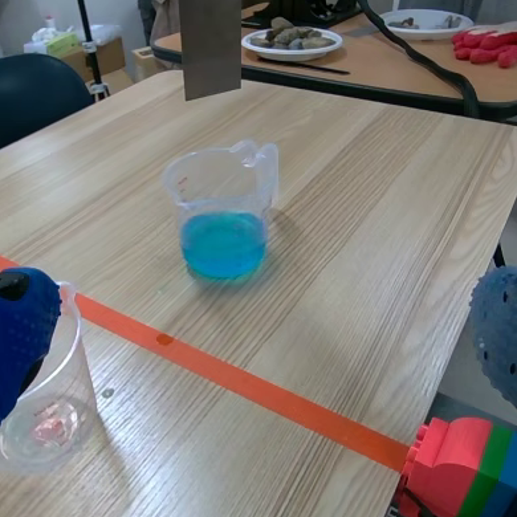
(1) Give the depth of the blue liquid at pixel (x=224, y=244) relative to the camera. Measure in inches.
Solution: Depth: 16.9 inches.
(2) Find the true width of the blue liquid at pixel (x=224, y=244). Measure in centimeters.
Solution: About 7.1 centimeters, judging by the image.
